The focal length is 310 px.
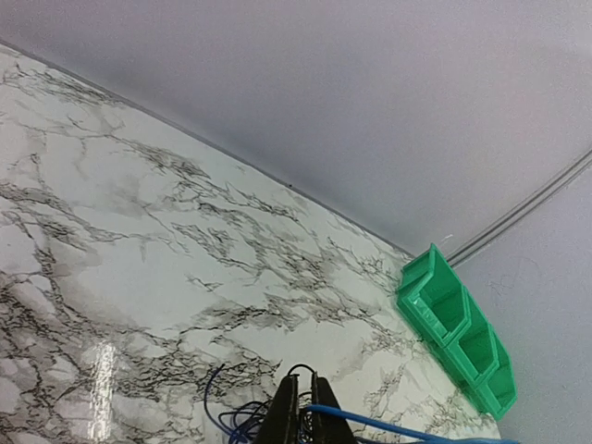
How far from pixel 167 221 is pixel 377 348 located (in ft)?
0.998

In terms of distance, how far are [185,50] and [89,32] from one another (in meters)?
0.130

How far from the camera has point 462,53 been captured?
373 millimetres

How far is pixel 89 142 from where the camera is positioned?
254 millimetres

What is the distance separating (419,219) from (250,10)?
1.757ft

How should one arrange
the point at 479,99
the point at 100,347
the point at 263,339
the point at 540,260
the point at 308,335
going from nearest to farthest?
the point at 100,347 < the point at 263,339 < the point at 308,335 < the point at 479,99 < the point at 540,260

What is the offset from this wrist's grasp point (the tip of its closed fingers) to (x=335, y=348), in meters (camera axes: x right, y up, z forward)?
(0.037, -0.081, 0.239)

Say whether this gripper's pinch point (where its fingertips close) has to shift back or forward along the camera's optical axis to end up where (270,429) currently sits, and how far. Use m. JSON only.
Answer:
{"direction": "back", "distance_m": 0.029}

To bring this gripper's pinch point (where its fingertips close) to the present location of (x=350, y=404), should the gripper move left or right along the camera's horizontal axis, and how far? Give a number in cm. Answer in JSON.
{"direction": "right", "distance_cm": 5.0}

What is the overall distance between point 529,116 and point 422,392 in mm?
541

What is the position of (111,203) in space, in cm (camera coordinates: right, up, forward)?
(-16.8, 2.1, 24.0)

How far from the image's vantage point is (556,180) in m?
0.628

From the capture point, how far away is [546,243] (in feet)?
2.065

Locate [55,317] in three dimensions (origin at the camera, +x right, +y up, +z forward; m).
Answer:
(-0.162, -0.059, 0.155)

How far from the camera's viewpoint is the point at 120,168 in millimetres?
269

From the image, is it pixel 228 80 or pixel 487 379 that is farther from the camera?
pixel 487 379

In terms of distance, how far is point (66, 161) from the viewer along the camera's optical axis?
0.224 m

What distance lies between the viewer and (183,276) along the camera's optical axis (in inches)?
10.03

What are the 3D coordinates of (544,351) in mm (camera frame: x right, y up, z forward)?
(570, -290, 541)

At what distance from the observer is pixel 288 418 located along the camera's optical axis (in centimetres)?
7.2

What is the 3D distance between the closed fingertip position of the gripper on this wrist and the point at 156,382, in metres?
0.145

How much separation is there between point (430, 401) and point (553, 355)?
0.411 metres

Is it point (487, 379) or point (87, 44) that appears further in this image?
point (487, 379)

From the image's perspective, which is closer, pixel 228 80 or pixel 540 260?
pixel 228 80

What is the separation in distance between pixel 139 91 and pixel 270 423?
0.414 meters

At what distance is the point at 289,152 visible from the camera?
1.546 ft

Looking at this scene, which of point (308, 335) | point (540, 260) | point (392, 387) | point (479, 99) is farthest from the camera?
point (540, 260)
